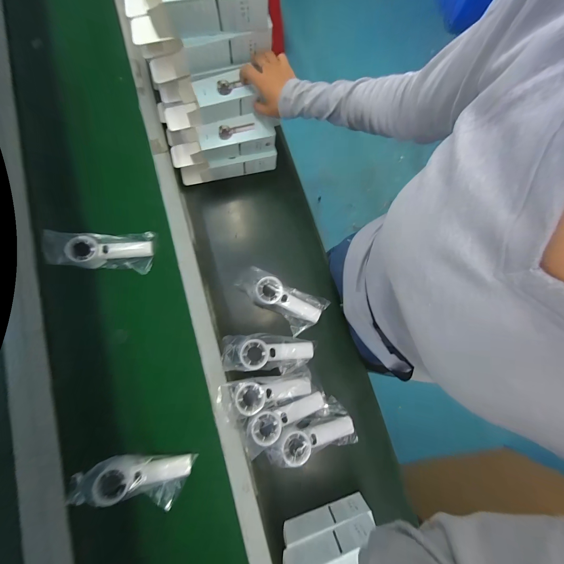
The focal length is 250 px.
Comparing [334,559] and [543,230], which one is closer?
[543,230]

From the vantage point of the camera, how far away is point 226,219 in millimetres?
629

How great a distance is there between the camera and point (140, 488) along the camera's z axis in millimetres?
462

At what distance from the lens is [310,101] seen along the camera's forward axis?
1.368ft

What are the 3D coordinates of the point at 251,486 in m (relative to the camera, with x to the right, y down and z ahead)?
(-0.061, 0.417, 0.505)

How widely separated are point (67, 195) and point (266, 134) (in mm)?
566

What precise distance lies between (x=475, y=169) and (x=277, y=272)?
0.486m

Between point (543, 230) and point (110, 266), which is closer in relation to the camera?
point (543, 230)

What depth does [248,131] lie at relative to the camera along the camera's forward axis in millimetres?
529

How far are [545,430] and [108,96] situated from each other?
34.79 inches

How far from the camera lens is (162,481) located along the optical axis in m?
0.480

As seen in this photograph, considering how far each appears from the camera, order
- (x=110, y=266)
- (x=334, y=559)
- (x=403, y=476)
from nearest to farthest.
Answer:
(x=334, y=559), (x=403, y=476), (x=110, y=266)

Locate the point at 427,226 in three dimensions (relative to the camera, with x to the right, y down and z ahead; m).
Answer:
(0.116, -0.045, 0.198)

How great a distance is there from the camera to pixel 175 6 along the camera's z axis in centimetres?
38.0

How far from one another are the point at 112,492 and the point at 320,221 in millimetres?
688

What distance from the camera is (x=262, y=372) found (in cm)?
53.6

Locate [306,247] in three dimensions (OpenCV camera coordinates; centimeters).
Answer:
(6.2, -9.1, 64.1)

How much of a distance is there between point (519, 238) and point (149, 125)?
31.04 inches

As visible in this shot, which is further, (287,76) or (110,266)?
(110,266)

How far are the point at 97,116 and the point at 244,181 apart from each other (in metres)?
0.376

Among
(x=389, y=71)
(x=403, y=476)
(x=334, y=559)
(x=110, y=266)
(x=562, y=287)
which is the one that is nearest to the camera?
(x=562, y=287)

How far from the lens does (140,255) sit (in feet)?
1.869

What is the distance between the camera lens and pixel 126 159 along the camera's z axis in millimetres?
667
